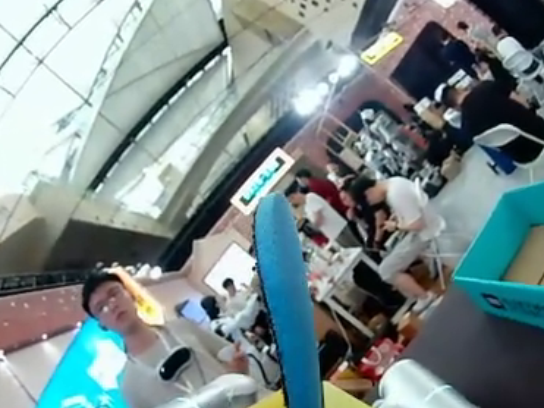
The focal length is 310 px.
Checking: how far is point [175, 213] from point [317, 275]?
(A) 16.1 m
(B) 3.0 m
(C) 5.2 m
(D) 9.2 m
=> C
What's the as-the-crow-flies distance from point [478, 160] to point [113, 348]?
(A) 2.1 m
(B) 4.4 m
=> B
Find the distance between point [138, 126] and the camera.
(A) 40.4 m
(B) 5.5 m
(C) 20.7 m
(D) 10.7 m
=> B
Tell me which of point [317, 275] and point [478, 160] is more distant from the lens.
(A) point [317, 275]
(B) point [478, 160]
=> B
